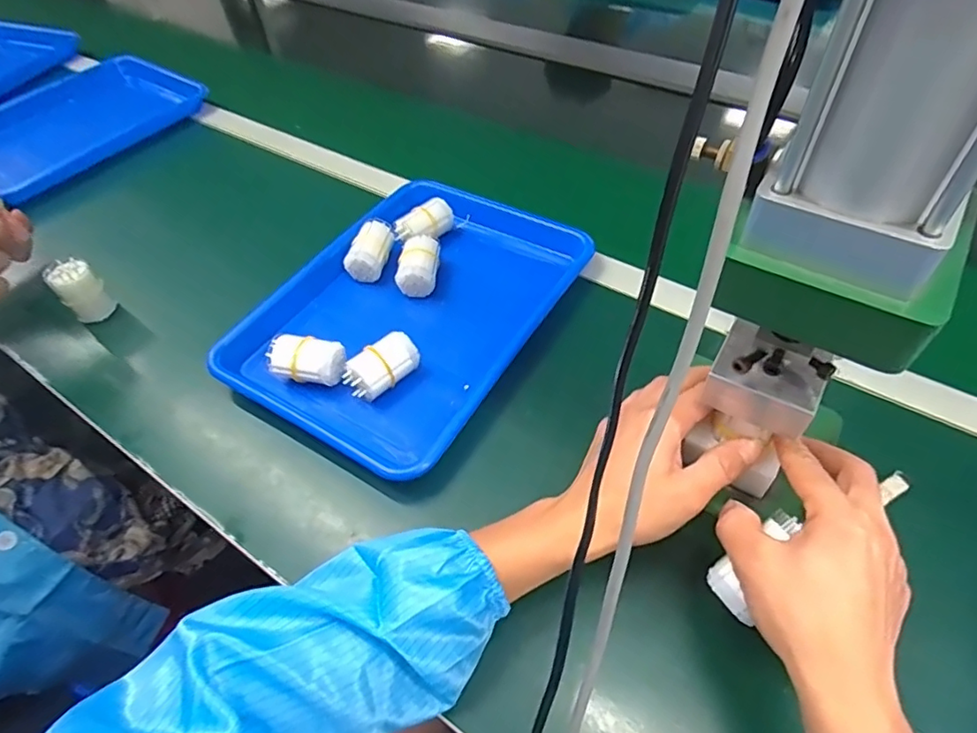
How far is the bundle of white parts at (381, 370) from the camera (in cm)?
49.9
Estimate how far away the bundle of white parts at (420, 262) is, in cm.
58.3
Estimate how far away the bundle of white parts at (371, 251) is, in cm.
60.4
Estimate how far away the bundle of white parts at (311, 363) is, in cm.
50.3
